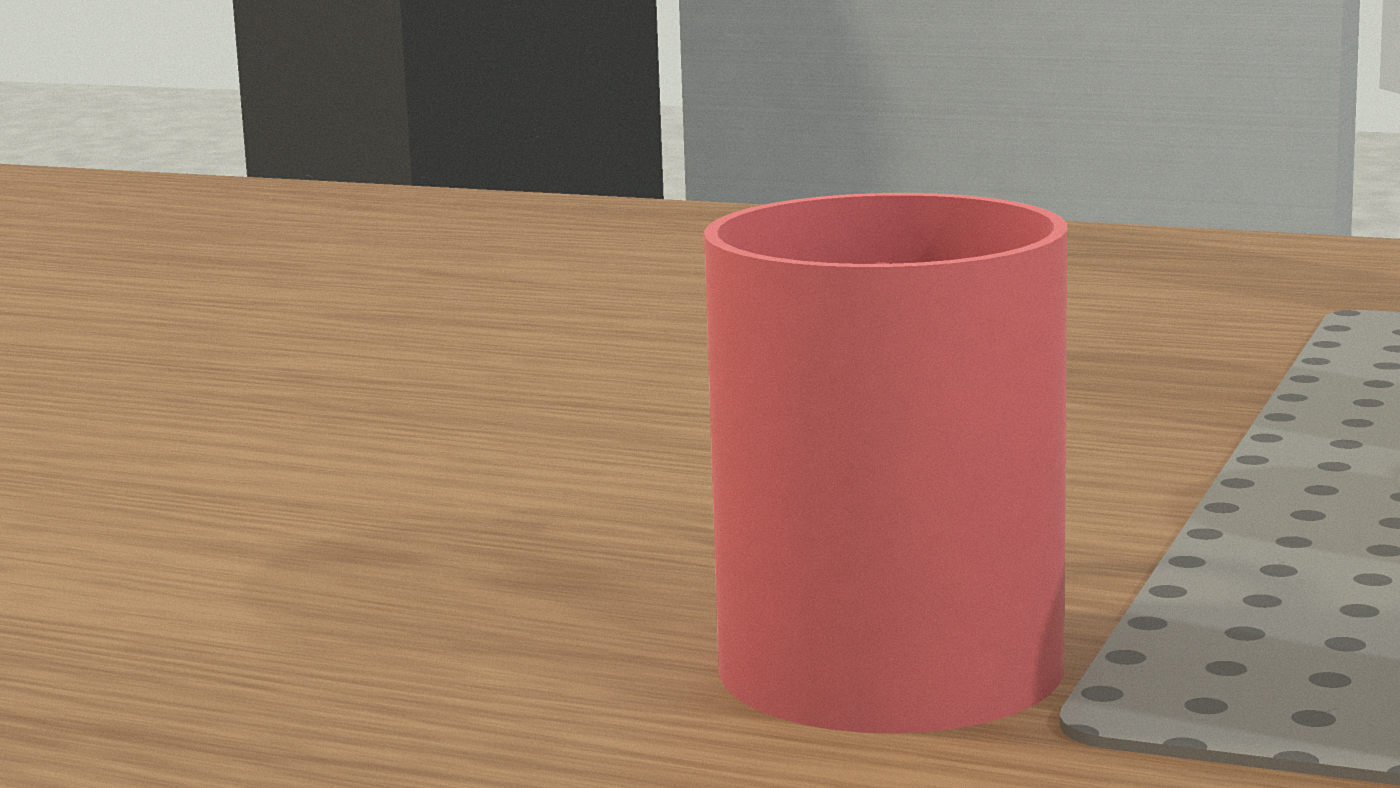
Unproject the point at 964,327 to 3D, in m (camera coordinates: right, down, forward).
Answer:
(0.057, -0.014, 0.543)

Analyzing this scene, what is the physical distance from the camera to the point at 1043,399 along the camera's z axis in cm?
56.2

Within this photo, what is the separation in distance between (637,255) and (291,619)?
44.0 centimetres

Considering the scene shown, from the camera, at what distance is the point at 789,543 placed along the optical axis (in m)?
0.562

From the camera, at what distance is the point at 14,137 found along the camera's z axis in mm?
5617

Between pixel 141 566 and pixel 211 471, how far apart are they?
0.292ft

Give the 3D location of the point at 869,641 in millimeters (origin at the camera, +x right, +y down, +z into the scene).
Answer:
(38, 55, 560)

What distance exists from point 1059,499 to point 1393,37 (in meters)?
5.272

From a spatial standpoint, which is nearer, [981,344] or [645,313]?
[981,344]

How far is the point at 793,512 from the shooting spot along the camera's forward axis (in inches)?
22.00

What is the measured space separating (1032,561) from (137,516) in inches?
11.60

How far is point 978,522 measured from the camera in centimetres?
55.6

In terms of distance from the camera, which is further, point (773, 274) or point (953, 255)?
point (953, 255)

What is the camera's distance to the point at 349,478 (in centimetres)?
76.8

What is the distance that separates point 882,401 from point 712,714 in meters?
0.088

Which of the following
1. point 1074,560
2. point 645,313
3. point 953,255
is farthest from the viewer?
point 645,313

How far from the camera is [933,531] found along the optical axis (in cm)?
55.3

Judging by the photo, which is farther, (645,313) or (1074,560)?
(645,313)

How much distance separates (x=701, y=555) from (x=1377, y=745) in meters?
0.208

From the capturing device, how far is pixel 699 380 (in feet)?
2.840

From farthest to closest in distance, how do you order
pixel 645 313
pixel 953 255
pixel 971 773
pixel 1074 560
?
pixel 645 313 → pixel 1074 560 → pixel 953 255 → pixel 971 773

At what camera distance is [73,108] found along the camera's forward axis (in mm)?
6013

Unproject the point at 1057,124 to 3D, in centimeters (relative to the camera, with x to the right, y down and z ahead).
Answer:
(33.3, -25.1, 233.7)
